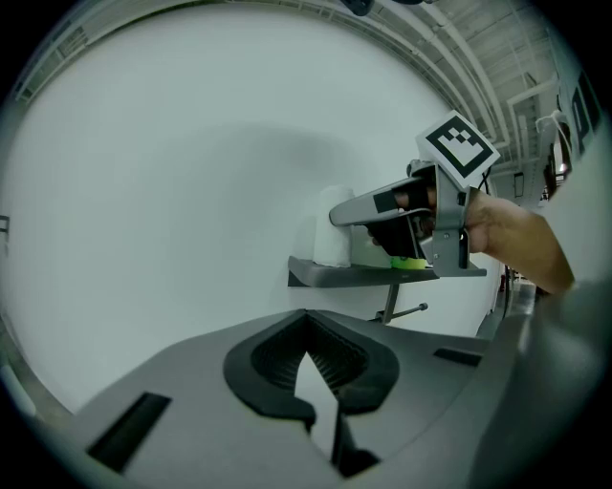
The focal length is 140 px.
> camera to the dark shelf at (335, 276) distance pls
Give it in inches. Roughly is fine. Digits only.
6
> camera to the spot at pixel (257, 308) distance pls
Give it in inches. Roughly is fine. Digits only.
8
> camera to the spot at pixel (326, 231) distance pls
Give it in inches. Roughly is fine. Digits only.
7
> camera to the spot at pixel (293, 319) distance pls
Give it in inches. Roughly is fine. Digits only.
4
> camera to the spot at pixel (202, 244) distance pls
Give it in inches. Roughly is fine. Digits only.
7
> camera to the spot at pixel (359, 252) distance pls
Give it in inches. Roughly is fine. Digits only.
10
